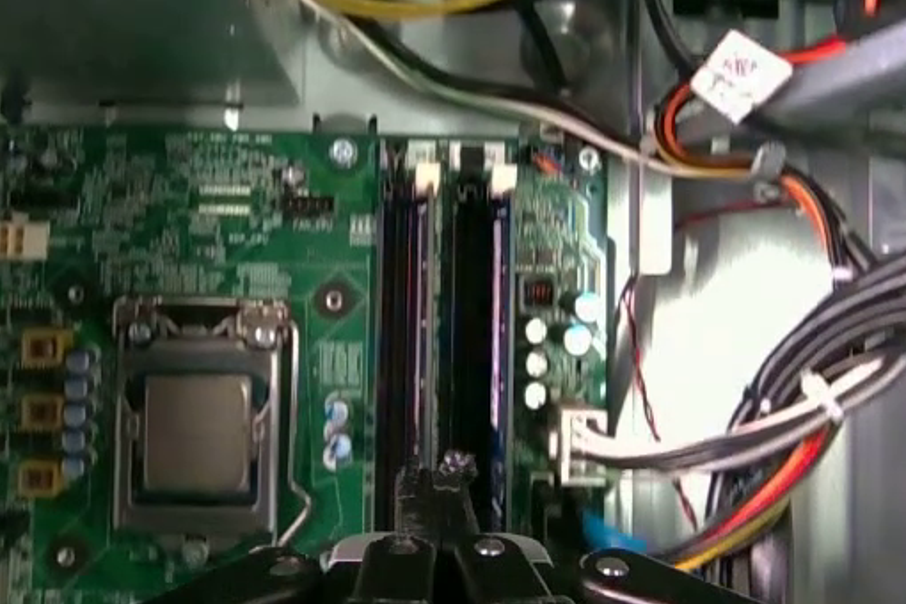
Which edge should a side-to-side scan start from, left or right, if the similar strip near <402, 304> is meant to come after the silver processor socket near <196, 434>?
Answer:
left
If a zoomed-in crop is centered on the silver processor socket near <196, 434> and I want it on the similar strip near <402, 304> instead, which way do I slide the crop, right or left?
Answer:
right
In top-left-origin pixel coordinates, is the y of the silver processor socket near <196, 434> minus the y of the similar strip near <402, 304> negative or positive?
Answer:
positive
